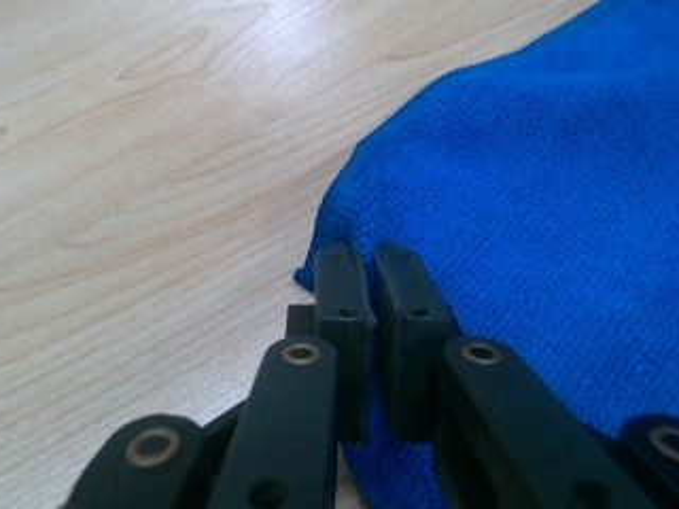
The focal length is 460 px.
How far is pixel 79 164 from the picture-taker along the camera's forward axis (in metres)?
0.132

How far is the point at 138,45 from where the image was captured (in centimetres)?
15.6

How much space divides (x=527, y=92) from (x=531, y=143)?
0.057 feet

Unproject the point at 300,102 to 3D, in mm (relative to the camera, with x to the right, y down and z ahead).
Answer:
(-13, -49, 147)

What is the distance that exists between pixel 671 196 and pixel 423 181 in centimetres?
6.2

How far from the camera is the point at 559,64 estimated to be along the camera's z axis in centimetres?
15.2

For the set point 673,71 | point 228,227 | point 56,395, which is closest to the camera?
point 56,395

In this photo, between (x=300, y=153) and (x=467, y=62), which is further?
(x=467, y=62)

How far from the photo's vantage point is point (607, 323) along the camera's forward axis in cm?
10.1

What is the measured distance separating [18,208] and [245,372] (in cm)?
8.1

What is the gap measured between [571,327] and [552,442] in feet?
0.172

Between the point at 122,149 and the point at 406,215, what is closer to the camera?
the point at 406,215

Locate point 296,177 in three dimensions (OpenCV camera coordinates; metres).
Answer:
(-0.013, -0.023, 0.133)

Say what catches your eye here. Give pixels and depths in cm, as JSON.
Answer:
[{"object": "blue cloth", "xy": [584, 213], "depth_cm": 11.6}]

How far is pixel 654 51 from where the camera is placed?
159 millimetres

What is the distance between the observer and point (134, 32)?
0.521 feet

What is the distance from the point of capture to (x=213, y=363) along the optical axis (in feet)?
0.354

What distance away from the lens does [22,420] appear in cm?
9.9
